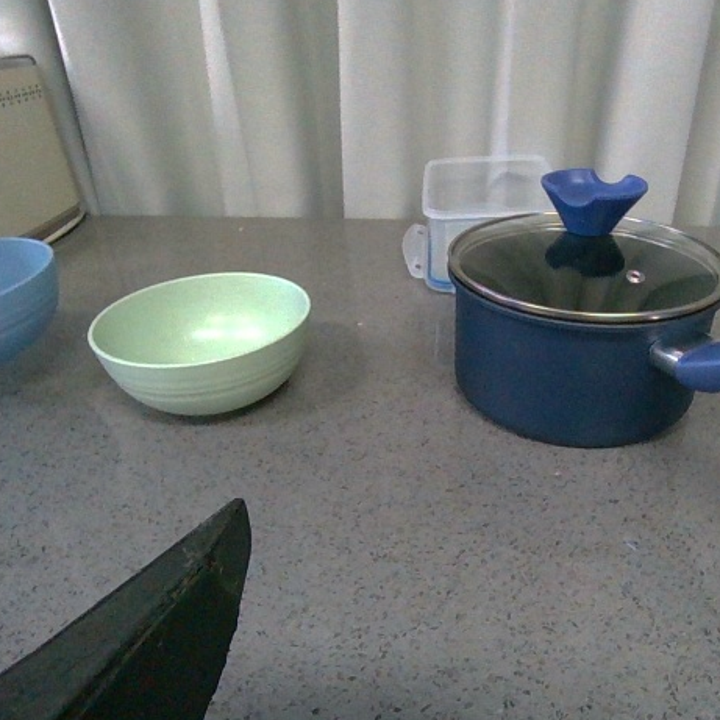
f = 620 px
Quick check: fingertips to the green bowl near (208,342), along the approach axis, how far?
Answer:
approx. 32.1 cm
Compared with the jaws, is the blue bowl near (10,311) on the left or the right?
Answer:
left
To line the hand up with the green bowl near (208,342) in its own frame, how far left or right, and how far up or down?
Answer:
17.7 cm left; 13.1 cm down
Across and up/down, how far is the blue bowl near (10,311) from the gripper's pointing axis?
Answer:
26.9 cm left; 8.1 cm down
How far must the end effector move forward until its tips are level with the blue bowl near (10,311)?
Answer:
approx. 26.4 cm
